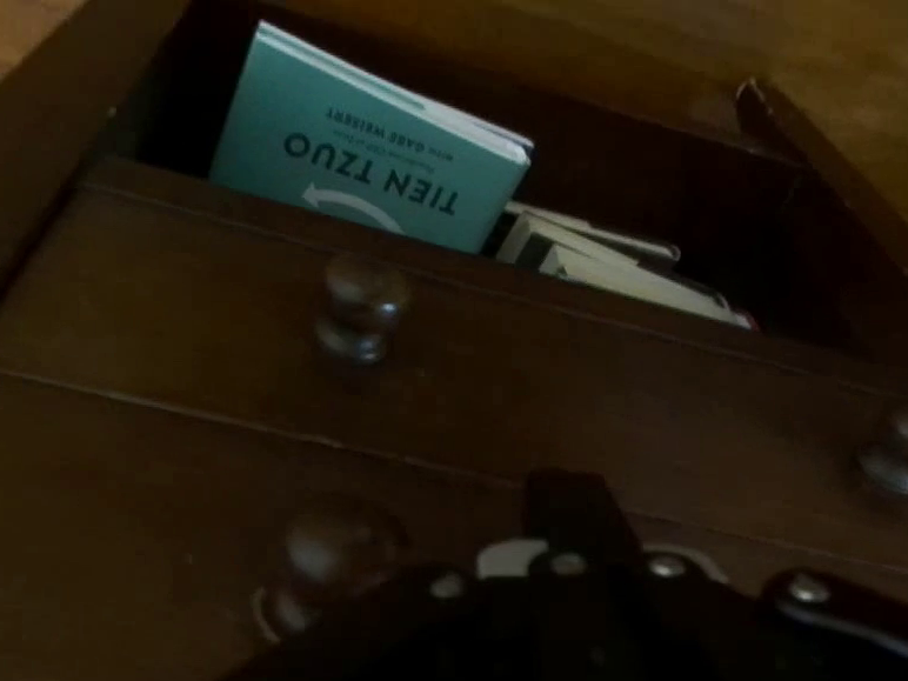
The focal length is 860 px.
I'm wondering whether the round brown knob near (365, 284) is less wide than 0.048 metres.
yes
Depth comparison between the teal book near (348, 148) and the drawer near (160, 307): which is farther?
The teal book is the more distant one.
What's the depth of the round brown knob near (365, 284) in this frame? (in m)
Looks like 0.24 metres.
How big is the round brown knob near (365, 284) along its longest side? (in m)
Best guess, 0.03 metres.
